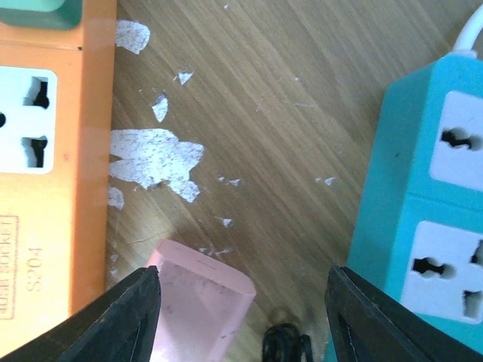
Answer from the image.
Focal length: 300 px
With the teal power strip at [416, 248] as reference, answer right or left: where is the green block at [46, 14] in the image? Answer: left
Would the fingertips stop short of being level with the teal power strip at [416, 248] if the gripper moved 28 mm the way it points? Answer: no
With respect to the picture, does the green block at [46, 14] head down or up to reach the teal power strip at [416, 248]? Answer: down
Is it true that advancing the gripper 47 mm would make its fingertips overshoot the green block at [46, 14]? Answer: yes
